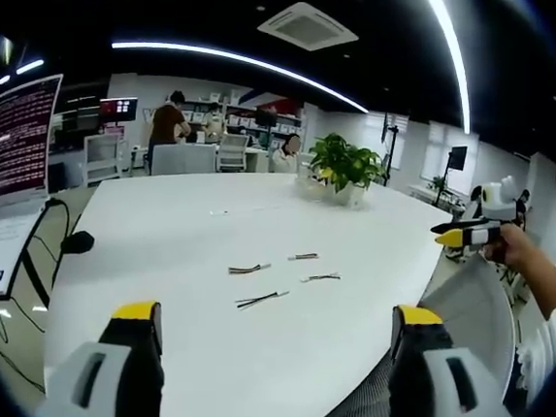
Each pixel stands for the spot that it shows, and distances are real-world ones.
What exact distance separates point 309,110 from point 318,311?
7.349 meters

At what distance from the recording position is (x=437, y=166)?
422.8 centimetres

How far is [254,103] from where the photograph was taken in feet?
18.864

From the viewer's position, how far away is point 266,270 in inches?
16.27

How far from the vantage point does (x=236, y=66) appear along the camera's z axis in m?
4.426

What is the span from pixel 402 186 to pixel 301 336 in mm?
6010

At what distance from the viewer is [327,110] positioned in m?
6.735

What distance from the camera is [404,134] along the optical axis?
4920 millimetres

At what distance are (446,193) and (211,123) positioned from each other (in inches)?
195.46

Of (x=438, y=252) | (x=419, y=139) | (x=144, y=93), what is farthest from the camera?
(x=419, y=139)

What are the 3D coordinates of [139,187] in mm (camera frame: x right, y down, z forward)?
(-631, -97, 775)

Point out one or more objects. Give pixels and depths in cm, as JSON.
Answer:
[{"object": "white round table", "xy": [166, 213], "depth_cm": 58.1}]

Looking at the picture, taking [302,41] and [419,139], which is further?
[419,139]

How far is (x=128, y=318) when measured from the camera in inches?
2.83

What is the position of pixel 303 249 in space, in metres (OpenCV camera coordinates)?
(0.065, 0.106, 0.518)

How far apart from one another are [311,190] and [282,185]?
9.99 inches

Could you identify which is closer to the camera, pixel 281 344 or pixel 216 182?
pixel 281 344

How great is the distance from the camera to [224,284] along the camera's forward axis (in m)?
0.349
